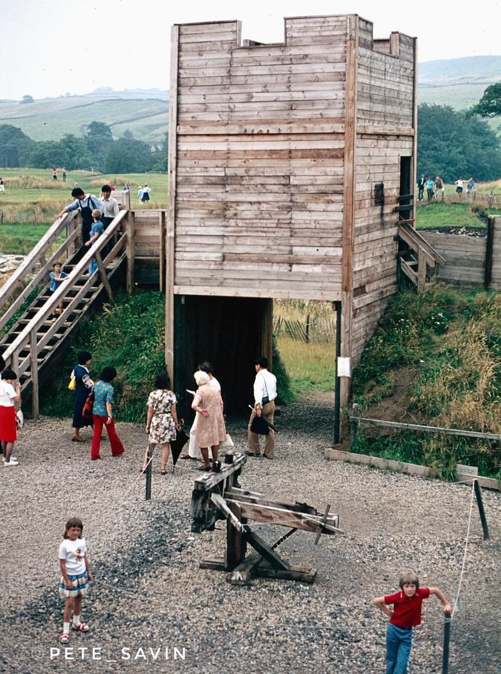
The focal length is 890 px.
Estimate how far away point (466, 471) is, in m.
13.695
